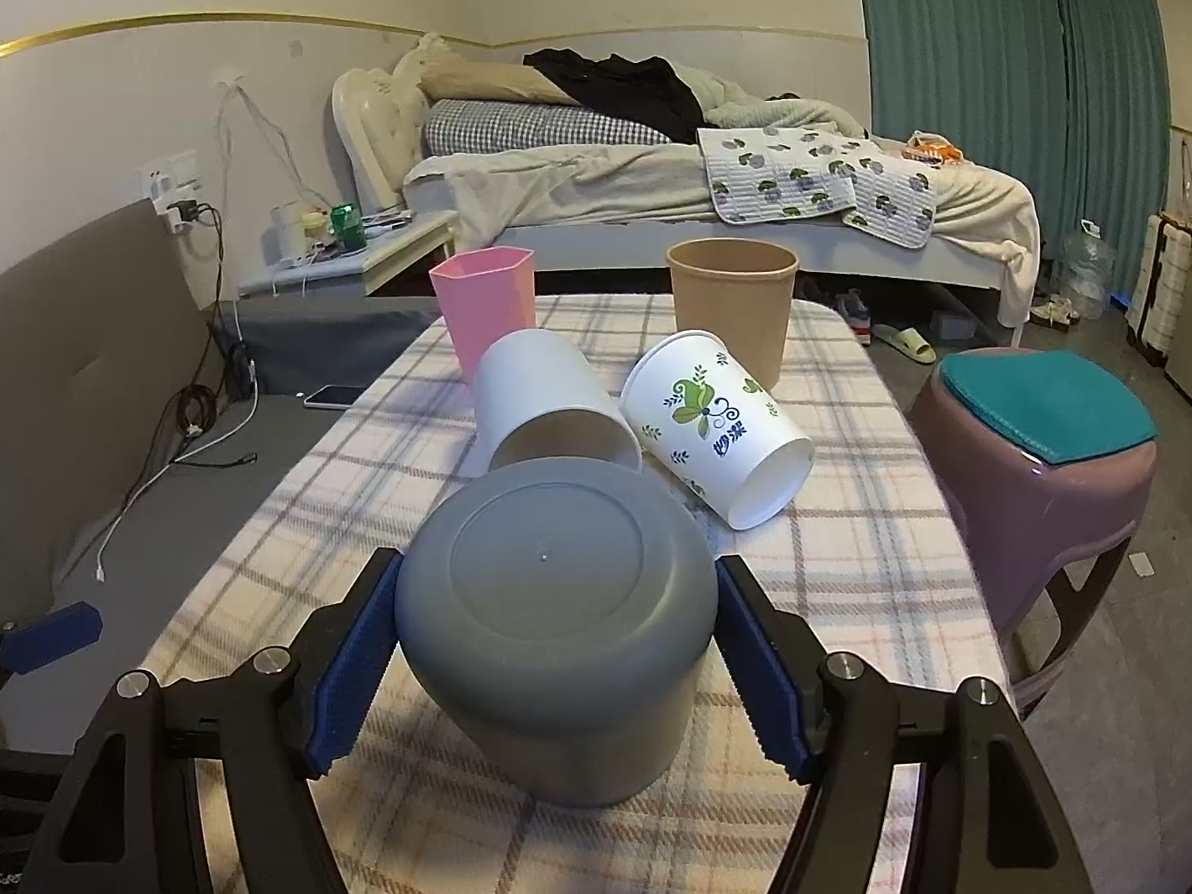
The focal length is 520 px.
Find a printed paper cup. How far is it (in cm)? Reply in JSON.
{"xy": [716, 431], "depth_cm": 21.3}
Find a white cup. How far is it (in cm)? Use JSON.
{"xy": [548, 405], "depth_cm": 21.0}
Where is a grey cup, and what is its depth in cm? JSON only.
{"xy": [560, 630], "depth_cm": 8.7}
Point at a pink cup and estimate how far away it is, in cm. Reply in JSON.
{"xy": [487, 307], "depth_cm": 31.4}
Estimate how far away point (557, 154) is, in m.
1.31
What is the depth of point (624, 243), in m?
1.31
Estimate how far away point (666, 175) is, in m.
1.24
